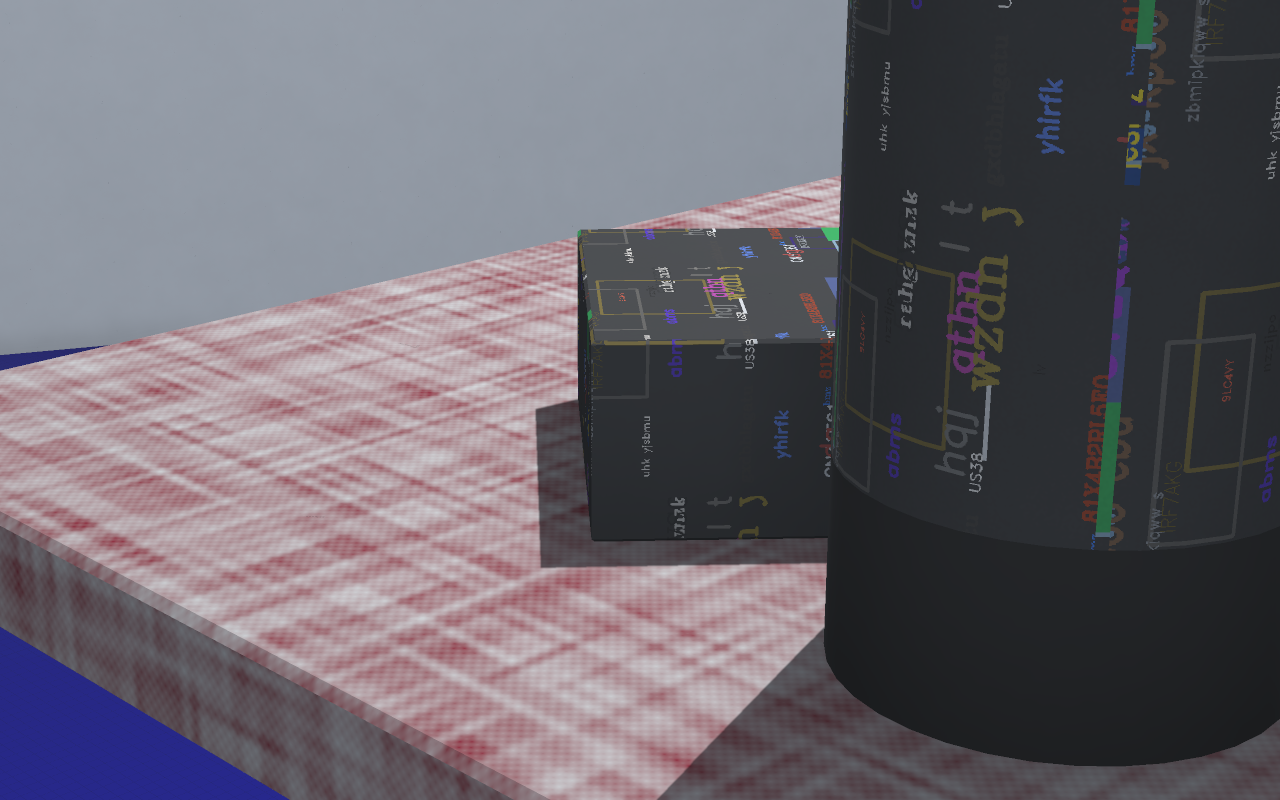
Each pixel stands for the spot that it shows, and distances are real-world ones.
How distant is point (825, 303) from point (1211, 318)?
0.14m

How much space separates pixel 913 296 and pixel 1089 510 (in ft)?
0.15

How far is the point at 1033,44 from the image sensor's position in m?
0.32

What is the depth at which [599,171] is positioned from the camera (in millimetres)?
2886

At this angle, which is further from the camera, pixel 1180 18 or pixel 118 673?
pixel 118 673

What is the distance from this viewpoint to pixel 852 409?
14.57 inches

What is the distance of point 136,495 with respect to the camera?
476 millimetres

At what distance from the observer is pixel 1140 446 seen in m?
0.34

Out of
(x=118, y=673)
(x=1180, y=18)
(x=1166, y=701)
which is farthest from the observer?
(x=118, y=673)

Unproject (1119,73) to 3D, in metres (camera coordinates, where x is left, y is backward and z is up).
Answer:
(-0.074, -0.321, 0.050)

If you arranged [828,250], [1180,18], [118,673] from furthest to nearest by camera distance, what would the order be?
[828,250] > [118,673] > [1180,18]

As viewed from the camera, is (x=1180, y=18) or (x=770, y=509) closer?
(x=1180, y=18)

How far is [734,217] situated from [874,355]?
37.9cm

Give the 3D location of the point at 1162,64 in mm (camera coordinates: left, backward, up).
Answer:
(-80, -320, 51)

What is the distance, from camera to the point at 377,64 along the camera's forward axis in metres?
2.73

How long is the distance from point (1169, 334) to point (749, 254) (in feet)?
0.60

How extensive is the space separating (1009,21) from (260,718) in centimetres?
19.4

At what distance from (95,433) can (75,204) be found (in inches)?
87.97

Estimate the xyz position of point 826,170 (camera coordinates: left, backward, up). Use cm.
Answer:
(-26.8, -300.4, 33.0)

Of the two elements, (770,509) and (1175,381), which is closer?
(1175,381)

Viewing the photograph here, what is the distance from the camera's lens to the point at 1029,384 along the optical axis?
339 mm

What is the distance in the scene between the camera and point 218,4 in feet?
8.67

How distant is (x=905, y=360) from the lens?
1.158 ft
